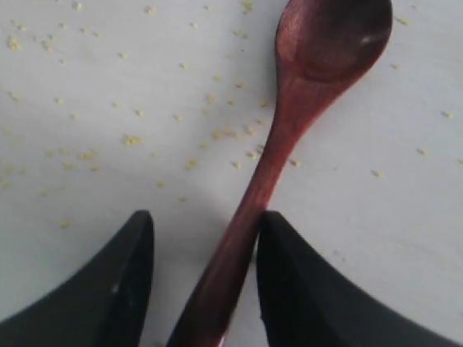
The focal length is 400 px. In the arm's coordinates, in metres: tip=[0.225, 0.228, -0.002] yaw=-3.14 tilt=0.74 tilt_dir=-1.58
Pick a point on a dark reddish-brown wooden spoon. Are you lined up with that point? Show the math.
Dark reddish-brown wooden spoon: pixel (335, 26)
Going straight down, the gripper lands at: (206, 246)
Offset right in the picture: about 0.047 m
Offset up in the picture: about 0.082 m
Picture right, in the arm's axes = (cos(yaw), sin(yaw)) = (cos(-3.14), sin(-3.14)) = (-1.000, -0.002)
Picture up, in the arm's axes = (-sin(yaw), cos(yaw)) = (0.002, -1.000)
Move = offset right * picture right + offset up * picture up = 0.047 * (-1.000, -0.002) + 0.082 * (0.002, -1.000) = (-0.047, -0.082) m
New position = tip + move = (0.225, 0.228) + (-0.047, -0.082) = (0.178, 0.146) m
Distance to move = sqrt((-0.047)^2 + (-0.082)^2) = 0.095 m
Lined up (within 0.02 m)? 0.095 >= 0.02, so no
